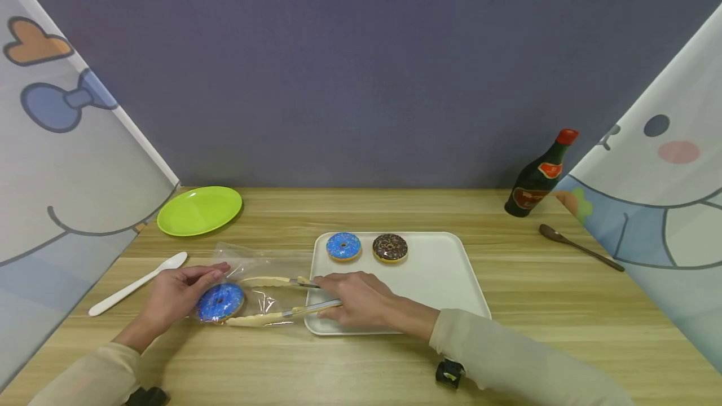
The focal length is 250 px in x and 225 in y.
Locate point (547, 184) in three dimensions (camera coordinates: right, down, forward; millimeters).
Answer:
(382, -42, 529)

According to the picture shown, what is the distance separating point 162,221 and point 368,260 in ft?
1.488

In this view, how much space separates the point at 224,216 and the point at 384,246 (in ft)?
1.171

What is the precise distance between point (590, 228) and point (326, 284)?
0.609 m

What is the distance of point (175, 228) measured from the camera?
53.2cm

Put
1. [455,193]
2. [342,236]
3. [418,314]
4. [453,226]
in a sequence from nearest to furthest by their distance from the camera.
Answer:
[418,314] < [342,236] < [453,226] < [455,193]

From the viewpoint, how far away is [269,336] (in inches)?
15.53

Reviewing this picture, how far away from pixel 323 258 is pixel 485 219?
0.392m

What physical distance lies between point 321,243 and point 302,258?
0.182 feet

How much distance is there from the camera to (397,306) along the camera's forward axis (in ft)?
1.137

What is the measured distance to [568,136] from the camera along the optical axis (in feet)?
1.568

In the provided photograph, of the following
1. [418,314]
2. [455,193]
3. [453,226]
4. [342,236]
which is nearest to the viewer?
[418,314]

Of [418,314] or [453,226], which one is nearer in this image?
[418,314]

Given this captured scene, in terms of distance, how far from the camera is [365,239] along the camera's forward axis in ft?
1.792

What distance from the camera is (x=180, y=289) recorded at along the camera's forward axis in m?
0.367

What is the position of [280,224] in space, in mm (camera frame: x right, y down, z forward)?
(-187, 53, 573)

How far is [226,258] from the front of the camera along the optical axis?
0.468 metres

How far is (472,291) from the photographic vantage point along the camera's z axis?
0.449m

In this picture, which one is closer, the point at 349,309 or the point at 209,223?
the point at 349,309

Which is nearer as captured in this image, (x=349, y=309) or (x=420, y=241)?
(x=349, y=309)

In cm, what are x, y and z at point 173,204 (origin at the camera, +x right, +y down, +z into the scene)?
(-41.5, 0.4, 55.7)

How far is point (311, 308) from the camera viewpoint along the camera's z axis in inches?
15.64

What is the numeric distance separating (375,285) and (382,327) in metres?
0.062
